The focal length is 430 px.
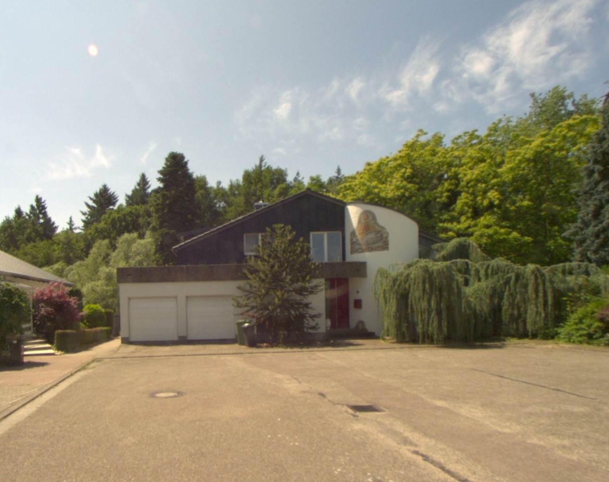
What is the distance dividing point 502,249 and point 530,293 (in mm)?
24392

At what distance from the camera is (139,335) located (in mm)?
18923

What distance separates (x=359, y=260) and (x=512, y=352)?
8257mm

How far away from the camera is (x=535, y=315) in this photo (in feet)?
61.2

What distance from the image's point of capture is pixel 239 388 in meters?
9.05

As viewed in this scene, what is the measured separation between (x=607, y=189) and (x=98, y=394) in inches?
1380

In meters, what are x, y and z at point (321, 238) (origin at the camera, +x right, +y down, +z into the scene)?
(0.80, -0.09, 28.20)

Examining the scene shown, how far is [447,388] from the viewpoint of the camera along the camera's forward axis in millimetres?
9213

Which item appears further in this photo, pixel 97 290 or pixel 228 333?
pixel 97 290

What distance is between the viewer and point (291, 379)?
10.4m

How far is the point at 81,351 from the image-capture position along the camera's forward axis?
18443mm

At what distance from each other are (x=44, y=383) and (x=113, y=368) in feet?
10.2

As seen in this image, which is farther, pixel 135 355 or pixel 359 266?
pixel 359 266

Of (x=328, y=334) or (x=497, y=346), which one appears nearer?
(x=497, y=346)

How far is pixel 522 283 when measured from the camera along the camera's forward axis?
19.5 meters

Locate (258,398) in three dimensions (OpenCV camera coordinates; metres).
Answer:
(-0.91, 3.05, 8.13)

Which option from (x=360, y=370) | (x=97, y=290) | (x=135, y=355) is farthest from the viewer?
(x=97, y=290)

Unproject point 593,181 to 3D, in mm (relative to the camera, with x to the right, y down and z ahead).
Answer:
(18562, -3548, 34548)

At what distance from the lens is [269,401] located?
7850 mm

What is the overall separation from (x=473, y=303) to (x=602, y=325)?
3863 mm

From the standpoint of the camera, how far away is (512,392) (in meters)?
8.92

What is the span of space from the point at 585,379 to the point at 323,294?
11.6 m

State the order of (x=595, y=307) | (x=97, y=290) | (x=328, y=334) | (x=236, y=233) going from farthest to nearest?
(x=97, y=290)
(x=236, y=233)
(x=328, y=334)
(x=595, y=307)
